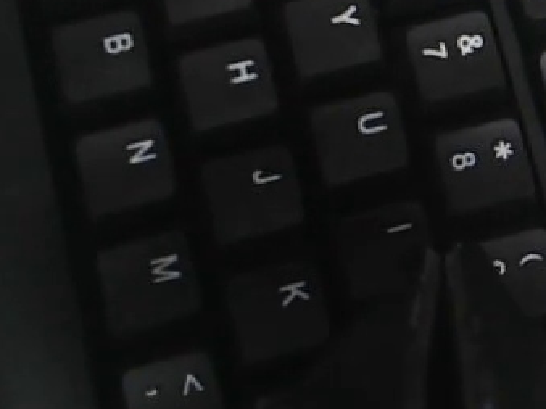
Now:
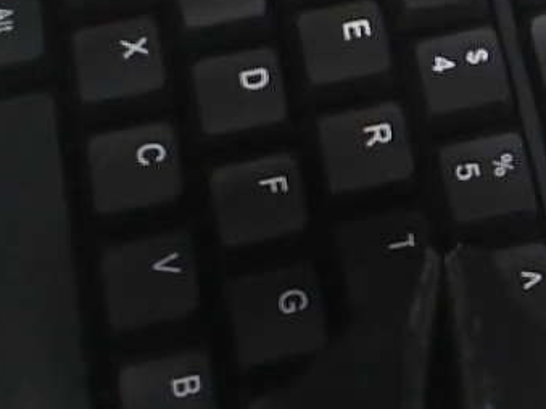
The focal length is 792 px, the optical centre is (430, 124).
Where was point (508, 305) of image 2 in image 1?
on the gripper
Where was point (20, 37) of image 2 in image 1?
out of view
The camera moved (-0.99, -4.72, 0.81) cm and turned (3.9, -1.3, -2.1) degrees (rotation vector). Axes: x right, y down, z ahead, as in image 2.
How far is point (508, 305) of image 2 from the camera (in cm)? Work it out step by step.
In image 1: it moves with the camera, so can't triangulate
Depth ≈ 9.6 cm
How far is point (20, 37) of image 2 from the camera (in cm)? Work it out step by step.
In image 1: out of view, so can't triangulate
Depth ≈ 13.6 cm
